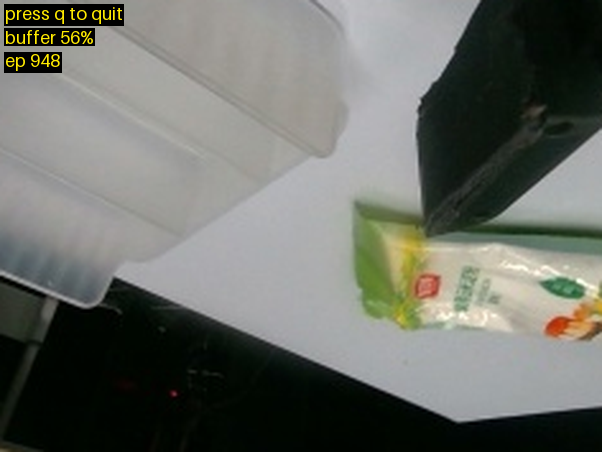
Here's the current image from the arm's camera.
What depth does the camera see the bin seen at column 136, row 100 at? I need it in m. Roughly 0.232 m from the viewpoint.
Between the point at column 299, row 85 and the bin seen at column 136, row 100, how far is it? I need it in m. That's roughly 0.074 m.
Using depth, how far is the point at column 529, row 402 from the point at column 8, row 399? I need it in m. Roughly 1.354 m in a straight line.
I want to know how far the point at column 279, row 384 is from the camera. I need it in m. That's 1.953 m.
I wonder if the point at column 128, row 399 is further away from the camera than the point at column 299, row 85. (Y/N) Y.
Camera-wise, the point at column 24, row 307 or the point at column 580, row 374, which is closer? It's the point at column 580, row 374.
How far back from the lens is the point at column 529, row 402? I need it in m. It's roughly 0.660 m from the lens.
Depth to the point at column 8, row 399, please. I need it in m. Maybe 1.454 m.
